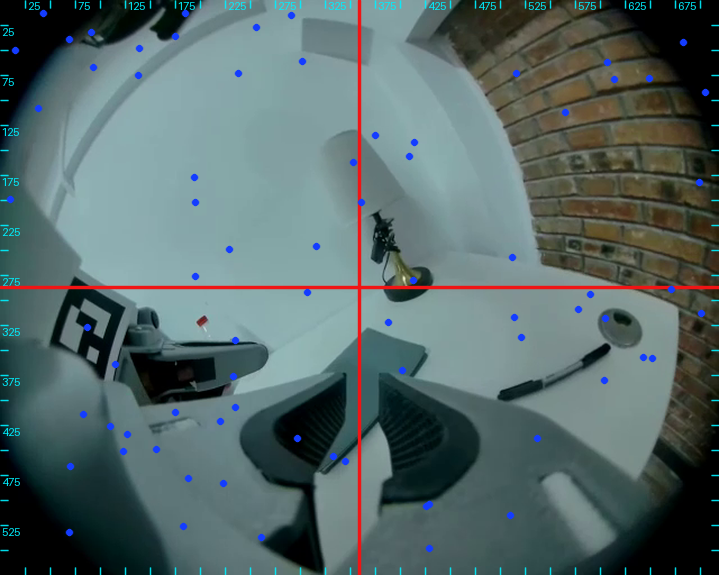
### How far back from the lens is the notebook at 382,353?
Approximately 289 millimeters.

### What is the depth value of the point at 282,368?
I'd estimate 403 millimeters.

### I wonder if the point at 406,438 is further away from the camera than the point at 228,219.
No

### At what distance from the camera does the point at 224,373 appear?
112 millimeters or so.

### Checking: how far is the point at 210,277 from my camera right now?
Approximately 425 millimeters.

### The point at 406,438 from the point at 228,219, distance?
~589 millimeters

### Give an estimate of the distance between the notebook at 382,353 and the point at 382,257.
Roughly 204 millimeters in a straight line.

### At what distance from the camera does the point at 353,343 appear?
I'd say 357 millimeters.

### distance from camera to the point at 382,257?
Approximately 375 millimeters.

